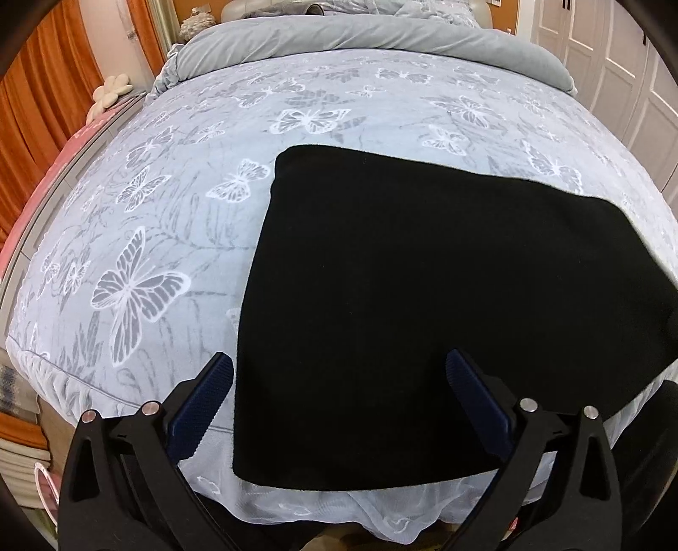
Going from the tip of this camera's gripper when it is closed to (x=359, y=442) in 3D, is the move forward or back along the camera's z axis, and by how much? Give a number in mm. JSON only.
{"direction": "back", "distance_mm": 35}

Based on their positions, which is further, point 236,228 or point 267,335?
point 236,228

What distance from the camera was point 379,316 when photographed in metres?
0.12

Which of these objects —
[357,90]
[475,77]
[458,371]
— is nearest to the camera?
[458,371]

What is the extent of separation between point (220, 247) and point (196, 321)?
0.231 feet

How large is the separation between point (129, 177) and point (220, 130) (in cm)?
18.4

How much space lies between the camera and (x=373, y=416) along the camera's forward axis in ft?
0.33

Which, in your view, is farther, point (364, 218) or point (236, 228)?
point (236, 228)

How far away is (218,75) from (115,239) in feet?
2.52

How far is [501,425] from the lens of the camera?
5.4 cm

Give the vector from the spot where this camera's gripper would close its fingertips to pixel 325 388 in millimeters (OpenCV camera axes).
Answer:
(-5, 15, -24)

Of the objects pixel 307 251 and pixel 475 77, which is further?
pixel 475 77

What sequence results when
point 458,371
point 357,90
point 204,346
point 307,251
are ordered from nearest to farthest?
point 458,371 < point 307,251 < point 204,346 < point 357,90

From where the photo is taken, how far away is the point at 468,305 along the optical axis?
12.0cm

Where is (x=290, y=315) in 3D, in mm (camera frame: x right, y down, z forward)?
(-23, 20, 125)

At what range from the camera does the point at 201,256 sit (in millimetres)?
214

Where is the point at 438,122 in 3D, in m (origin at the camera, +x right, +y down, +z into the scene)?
(0.144, -0.216, 0.304)

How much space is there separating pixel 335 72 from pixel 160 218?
19.49 inches

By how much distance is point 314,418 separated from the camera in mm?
101

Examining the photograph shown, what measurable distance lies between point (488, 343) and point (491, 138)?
0.32m

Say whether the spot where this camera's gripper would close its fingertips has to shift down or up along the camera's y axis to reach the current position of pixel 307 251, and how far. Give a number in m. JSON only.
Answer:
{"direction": "up", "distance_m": 0.048}

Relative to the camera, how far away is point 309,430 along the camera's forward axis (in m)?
0.10

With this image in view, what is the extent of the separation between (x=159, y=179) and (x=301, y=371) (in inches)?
14.10

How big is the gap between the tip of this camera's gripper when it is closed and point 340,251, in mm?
49

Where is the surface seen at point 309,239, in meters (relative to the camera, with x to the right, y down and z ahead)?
(-0.016, -0.020, 0.147)

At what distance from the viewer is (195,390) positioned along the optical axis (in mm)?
73

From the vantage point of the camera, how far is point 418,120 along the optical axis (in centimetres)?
30.8
